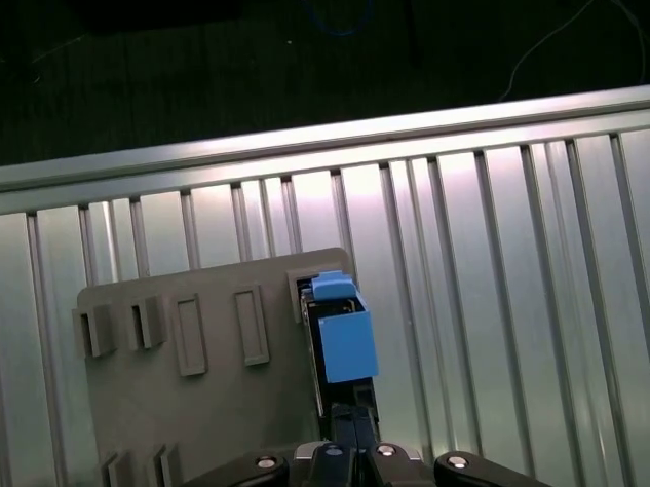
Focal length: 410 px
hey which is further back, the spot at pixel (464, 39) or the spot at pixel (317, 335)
the spot at pixel (464, 39)
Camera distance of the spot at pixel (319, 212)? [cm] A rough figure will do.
roughly 32 centimeters
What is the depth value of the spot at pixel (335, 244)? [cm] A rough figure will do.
roughly 32 centimeters
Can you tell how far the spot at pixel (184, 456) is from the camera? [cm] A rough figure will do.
roughly 30 centimeters
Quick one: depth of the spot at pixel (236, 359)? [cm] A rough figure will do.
roughly 30 centimeters
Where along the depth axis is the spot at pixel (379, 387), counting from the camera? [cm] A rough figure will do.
roughly 32 centimeters
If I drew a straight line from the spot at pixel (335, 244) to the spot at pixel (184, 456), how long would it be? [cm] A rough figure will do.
roughly 20 centimeters
